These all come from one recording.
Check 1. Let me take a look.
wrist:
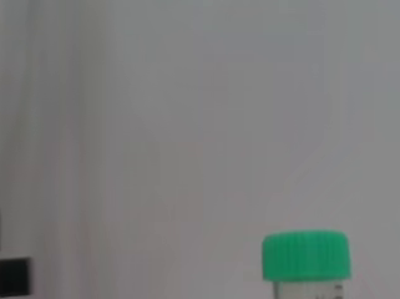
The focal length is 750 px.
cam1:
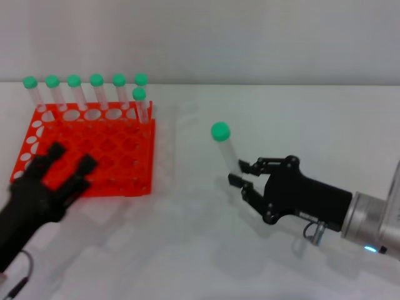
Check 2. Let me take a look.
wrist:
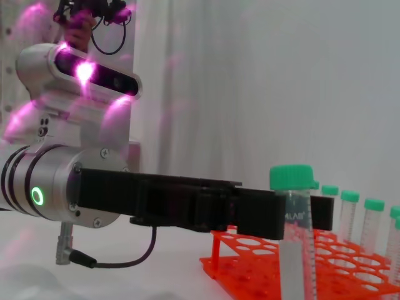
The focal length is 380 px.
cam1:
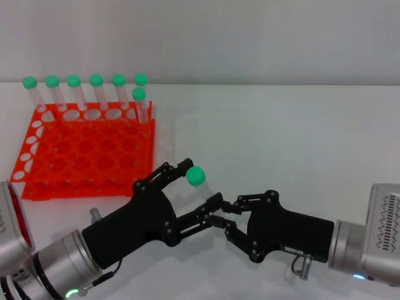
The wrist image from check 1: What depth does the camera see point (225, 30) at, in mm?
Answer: 862 millimeters
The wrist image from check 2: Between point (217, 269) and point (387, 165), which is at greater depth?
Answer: point (387, 165)
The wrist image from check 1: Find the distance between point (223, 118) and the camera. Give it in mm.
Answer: 840 millimeters
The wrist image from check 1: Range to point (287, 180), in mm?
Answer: 742 millimeters
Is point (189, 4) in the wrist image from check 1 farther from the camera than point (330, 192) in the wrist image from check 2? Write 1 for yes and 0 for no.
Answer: 1
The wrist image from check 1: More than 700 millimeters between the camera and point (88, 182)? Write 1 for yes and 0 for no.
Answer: 1
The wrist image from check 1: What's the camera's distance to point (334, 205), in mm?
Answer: 689 millimeters
